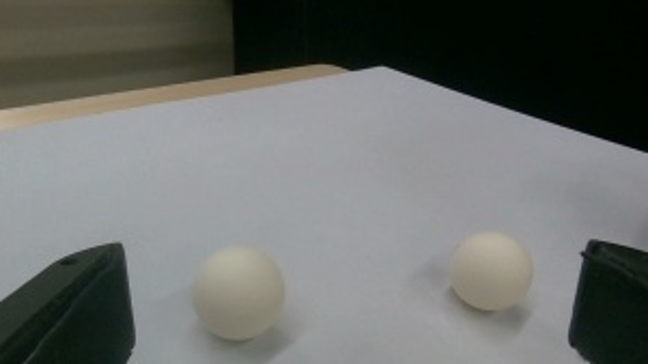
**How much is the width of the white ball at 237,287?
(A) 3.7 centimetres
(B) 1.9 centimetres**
A

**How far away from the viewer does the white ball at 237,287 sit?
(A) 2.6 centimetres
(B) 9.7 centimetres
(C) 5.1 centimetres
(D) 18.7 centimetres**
D

